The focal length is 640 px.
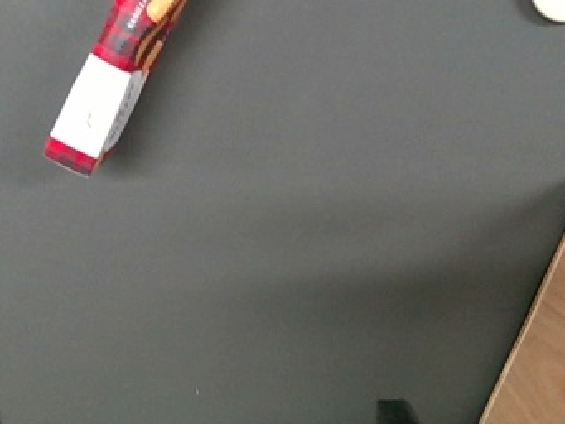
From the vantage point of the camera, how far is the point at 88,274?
63.5cm

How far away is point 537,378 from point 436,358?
3.93 inches

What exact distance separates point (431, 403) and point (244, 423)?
0.204 m

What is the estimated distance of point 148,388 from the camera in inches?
26.65

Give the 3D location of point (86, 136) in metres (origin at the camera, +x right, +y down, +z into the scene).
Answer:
(-0.155, -0.060, 0.496)

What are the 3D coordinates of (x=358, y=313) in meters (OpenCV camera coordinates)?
(0.077, 0.105, 0.675)

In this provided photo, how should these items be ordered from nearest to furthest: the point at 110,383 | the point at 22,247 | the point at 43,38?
the point at 43,38, the point at 22,247, the point at 110,383

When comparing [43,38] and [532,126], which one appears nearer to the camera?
[43,38]

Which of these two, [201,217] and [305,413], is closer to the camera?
[201,217]

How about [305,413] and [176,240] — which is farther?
[305,413]

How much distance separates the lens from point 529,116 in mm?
633

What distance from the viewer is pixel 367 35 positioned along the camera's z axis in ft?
1.956

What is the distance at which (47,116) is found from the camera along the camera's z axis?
0.588 m

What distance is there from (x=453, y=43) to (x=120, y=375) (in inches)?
18.48

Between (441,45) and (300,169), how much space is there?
17.4 cm

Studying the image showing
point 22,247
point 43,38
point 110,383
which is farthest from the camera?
point 110,383

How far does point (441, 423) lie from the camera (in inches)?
28.44

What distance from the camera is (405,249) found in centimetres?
66.0

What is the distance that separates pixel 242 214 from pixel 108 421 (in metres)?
0.274

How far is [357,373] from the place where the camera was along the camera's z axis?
27.37 inches

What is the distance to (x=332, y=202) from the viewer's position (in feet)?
2.095

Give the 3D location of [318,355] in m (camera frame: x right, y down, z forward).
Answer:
(0.037, 0.151, 0.684)

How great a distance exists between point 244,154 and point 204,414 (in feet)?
0.946
